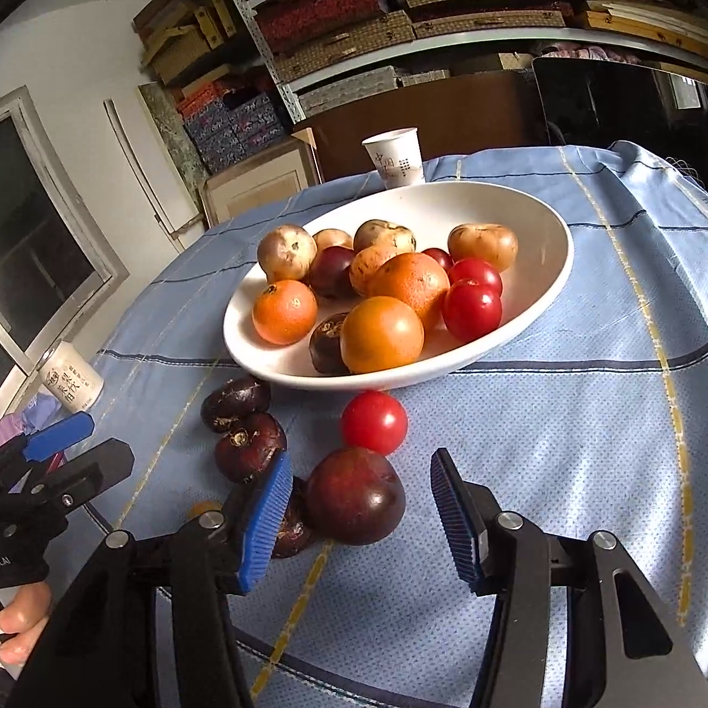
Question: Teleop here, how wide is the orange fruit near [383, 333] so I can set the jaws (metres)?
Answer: 0.037 m.

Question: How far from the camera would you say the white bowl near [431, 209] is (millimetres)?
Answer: 290 mm.

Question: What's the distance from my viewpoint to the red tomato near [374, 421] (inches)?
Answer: 5.6 in.

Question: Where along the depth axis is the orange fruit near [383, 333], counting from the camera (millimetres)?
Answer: 140 mm.

